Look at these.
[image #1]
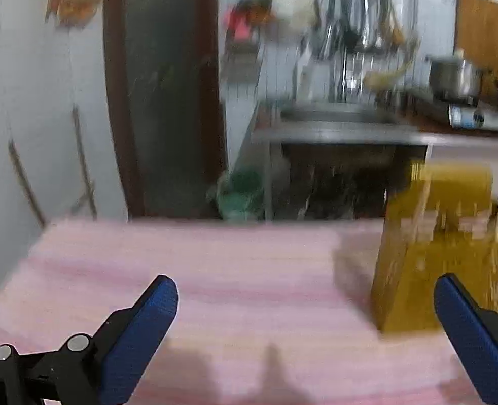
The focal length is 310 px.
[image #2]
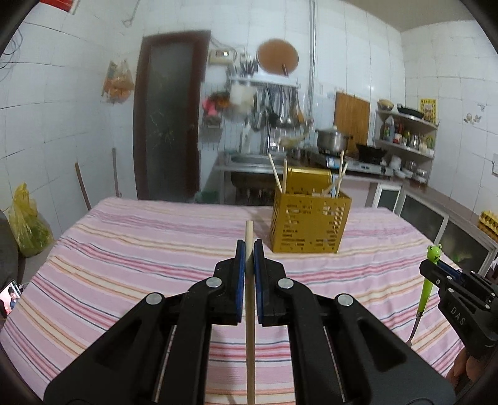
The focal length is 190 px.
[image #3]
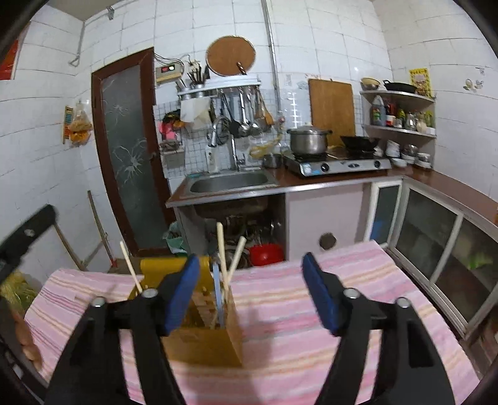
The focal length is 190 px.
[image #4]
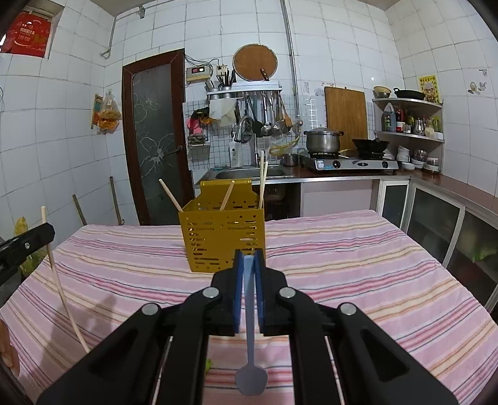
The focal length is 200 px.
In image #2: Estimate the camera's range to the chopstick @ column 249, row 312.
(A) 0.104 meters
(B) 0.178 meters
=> (A)
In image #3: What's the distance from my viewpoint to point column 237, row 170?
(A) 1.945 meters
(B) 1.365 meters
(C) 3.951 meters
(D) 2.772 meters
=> (B)
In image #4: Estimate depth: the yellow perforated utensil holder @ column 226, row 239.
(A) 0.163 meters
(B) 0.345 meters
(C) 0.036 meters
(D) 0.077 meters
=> (B)
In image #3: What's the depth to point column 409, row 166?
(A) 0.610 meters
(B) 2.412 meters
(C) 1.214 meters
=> (C)
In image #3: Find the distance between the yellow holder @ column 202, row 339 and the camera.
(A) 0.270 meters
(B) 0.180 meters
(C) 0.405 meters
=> (B)
